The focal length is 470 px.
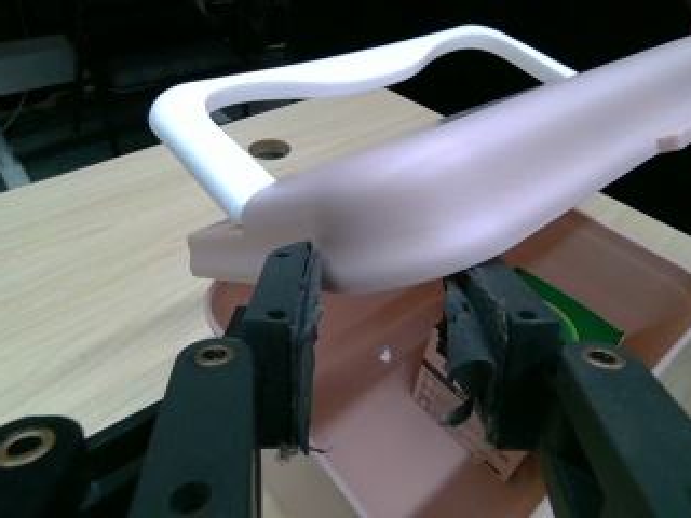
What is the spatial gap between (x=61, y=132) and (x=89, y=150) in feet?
0.591

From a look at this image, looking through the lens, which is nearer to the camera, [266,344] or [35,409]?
[266,344]

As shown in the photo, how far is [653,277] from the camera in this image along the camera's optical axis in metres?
0.259

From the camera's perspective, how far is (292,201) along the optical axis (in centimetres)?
11.5

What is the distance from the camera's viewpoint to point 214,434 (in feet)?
0.177

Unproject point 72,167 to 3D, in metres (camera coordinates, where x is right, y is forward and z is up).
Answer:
(-0.935, 1.586, 0.314)

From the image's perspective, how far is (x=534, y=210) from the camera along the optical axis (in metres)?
0.109

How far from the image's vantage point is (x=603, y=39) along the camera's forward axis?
32.47 inches

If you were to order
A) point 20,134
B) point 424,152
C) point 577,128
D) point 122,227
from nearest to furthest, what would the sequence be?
point 424,152 < point 577,128 < point 122,227 < point 20,134

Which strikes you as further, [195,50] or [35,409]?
[195,50]

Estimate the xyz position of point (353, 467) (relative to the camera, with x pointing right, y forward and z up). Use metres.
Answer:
(0.005, 0.283, -0.126)

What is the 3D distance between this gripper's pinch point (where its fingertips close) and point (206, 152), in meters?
0.097

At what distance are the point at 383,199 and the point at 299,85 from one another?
16.0 cm

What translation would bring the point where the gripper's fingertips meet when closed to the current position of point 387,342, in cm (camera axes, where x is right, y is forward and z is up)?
(2.2, 23.7, -6.0)

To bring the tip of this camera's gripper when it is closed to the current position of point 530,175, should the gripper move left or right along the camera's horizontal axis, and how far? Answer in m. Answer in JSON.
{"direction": "right", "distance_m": 0.034}

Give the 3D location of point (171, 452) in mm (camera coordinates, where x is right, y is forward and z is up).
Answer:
(-19, 52, -21)

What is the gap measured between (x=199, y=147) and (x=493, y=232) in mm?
122

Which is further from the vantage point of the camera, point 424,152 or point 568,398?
point 424,152

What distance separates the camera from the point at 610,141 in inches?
5.75

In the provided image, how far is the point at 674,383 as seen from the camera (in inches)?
13.56

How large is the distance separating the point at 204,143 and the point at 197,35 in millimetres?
1410

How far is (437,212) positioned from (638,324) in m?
0.241

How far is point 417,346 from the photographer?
1.153 ft

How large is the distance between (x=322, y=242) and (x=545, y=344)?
2.05 inches

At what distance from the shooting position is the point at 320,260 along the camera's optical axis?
10.5 cm

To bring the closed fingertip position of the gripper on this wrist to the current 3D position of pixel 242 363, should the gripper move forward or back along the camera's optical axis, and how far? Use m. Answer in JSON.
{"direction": "back", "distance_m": 0.045}

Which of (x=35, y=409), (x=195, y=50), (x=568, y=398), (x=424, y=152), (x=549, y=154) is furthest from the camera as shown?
(x=195, y=50)
